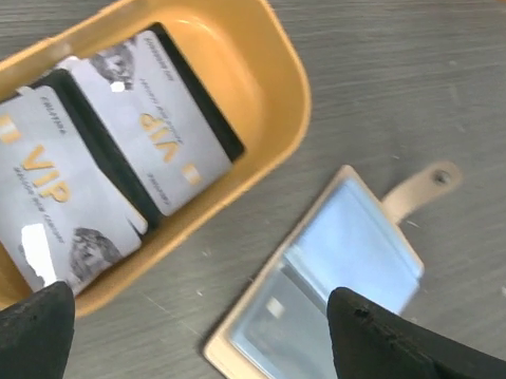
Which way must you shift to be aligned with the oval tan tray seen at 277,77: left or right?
I'm going with right.

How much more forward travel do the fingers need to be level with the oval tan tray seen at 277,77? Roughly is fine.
Around 6 in to go.

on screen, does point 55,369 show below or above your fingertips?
Point 55,369 appears below the fingertips in the picture.

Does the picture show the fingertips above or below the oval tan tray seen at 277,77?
In the picture, the fingertips are below the oval tan tray seen at 277,77.

